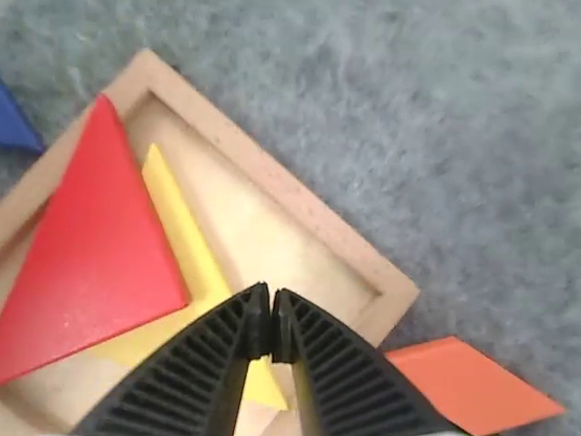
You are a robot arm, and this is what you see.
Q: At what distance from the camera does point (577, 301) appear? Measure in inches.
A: 6.9 inches.
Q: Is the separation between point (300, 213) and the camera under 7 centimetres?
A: No.
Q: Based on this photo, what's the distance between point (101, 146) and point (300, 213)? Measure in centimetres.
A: 6.4 centimetres.
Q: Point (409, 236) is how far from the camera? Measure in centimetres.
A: 16.9 centimetres.
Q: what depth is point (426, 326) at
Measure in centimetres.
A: 16.9 centimetres.
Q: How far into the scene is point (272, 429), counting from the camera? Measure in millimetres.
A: 158 millimetres.
